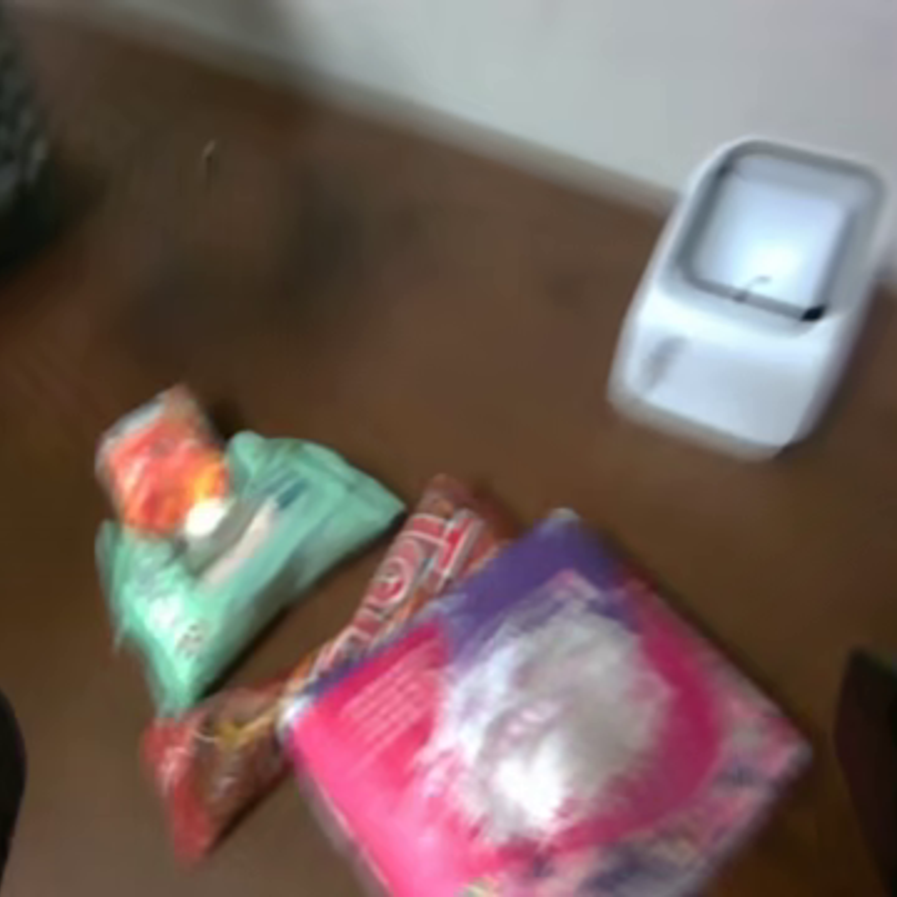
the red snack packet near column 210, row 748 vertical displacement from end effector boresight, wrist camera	153 mm down
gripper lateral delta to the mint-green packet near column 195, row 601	85 mm left
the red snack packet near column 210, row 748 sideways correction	73 mm left
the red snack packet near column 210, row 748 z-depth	295 mm
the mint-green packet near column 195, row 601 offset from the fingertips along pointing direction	193 mm
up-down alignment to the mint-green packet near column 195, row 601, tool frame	118 mm down
